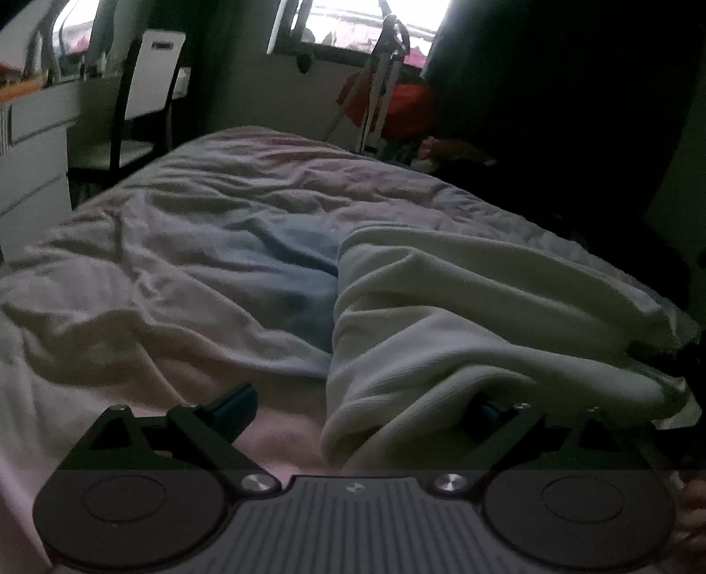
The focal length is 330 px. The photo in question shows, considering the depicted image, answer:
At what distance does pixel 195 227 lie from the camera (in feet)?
1.020

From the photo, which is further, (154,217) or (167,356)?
(154,217)

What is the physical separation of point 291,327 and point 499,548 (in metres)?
0.212

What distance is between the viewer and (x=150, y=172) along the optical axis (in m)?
0.399

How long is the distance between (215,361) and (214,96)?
1840mm

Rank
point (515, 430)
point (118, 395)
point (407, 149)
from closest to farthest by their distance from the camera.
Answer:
point (515, 430), point (118, 395), point (407, 149)

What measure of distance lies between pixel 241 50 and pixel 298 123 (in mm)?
556

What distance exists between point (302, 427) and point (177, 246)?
0.697ft

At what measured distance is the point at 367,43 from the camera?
4.431ft

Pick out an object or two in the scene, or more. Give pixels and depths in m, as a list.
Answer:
- rumpled bed cover [185,247]: 0.276 m

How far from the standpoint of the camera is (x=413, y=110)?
1.107 meters

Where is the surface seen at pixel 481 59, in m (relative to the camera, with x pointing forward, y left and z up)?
(1.082, -0.552, 1.116)

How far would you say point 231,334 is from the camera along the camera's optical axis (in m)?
0.214

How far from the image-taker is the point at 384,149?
125.2cm

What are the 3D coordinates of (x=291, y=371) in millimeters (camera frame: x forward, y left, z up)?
(198, 40, -37)

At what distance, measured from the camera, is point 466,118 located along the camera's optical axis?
1.256 m

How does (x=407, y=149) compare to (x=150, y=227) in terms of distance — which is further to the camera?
(x=407, y=149)

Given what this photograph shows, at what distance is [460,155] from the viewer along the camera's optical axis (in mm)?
1229
